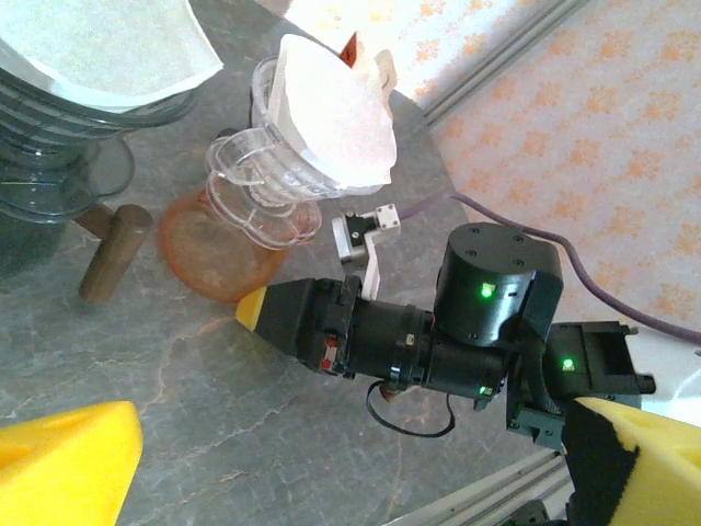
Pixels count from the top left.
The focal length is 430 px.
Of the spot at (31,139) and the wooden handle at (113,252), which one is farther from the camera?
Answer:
The wooden handle at (113,252).
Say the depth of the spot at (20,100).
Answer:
It's roughly 14.4 cm from the lens.
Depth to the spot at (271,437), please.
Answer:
Close to 33.1 cm.
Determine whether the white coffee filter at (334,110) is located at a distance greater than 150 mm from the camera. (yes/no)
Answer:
Yes
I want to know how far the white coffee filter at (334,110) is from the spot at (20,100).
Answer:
About 15.7 cm apart.
